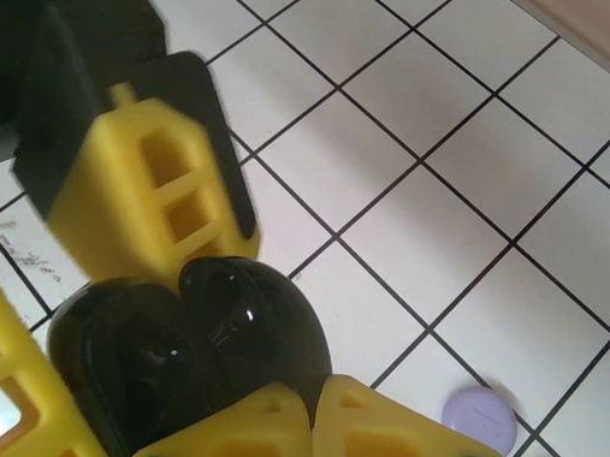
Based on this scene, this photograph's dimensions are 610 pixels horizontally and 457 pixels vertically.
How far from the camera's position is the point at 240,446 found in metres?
0.070

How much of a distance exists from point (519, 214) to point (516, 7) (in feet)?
0.726

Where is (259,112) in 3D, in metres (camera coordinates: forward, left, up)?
(0.417, 0.040, 0.102)

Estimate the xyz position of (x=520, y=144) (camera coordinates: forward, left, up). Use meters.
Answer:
(0.411, -0.186, 0.072)

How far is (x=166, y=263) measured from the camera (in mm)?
87

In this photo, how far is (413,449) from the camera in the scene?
0.068m

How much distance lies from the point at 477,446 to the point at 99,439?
6.0 cm

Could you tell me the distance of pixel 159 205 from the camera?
0.086 m

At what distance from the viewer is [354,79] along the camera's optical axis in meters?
0.431

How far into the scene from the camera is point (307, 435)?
68mm

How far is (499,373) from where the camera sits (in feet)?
1.126

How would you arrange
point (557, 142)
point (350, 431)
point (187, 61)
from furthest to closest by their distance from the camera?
point (557, 142) → point (187, 61) → point (350, 431)

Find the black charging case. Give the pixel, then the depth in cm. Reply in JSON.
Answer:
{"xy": [183, 349], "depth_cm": 8.3}

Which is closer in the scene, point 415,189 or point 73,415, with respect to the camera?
point 73,415

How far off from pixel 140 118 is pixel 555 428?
359mm

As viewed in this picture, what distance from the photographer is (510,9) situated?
464mm

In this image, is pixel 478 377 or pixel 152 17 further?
pixel 478 377

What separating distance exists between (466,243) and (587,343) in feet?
0.374
